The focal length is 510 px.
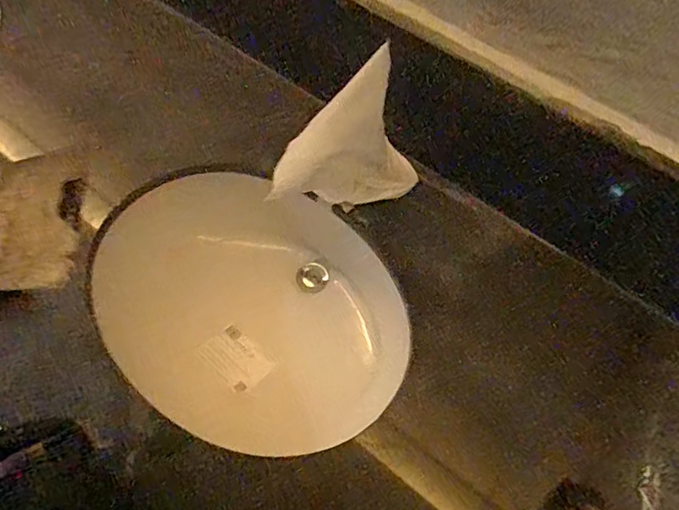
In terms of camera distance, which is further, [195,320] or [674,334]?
[195,320]

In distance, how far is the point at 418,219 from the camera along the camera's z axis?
650 millimetres

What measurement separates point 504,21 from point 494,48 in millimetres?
28

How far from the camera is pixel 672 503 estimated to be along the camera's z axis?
0.54m

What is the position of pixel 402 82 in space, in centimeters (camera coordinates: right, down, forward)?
(7.6, -20.8, 61.3)

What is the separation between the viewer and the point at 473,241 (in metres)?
0.62

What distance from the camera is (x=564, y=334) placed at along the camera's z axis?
0.57 meters

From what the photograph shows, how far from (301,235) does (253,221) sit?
83 millimetres

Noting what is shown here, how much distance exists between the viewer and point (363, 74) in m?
0.53

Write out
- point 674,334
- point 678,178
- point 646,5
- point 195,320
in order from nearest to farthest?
point 646,5 < point 678,178 < point 674,334 < point 195,320

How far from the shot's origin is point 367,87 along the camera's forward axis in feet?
1.74

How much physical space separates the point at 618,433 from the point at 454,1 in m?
0.50

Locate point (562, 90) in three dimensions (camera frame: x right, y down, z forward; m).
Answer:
(0.226, -0.166, 0.514)

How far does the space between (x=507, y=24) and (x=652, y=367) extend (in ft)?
1.33

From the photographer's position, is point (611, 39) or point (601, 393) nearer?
point (611, 39)

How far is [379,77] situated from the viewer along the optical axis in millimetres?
555

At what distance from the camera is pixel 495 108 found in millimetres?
561

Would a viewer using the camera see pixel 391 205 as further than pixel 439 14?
Yes

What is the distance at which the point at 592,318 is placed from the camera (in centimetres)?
56.3

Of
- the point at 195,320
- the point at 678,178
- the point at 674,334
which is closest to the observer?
the point at 678,178

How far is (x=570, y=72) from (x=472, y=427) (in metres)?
0.39

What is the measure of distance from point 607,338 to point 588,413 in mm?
87

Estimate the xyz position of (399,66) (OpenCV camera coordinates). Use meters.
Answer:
(0.071, -0.223, 0.600)
